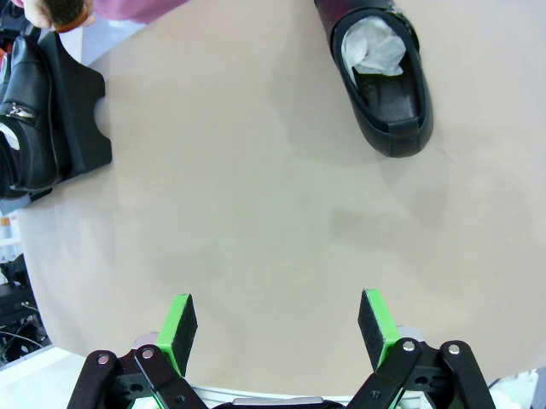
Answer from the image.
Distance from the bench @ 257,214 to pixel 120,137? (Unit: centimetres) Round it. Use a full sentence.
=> The straight-line distance between pixel 120,137 and the bench @ 257,214 is 26 cm.
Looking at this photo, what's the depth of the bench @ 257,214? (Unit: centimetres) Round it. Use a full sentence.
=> From the lens, the bench @ 257,214 is about 38 cm away.
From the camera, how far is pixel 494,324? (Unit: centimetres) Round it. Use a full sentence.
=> Pixel 494,324 lies at roughly 28 cm from the camera.
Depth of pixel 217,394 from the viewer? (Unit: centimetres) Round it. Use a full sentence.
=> Looking through the camera, pixel 217,394 is about 52 cm away.
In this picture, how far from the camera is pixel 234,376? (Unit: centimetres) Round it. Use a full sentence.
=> The range from the camera to pixel 234,376 is 42 cm.
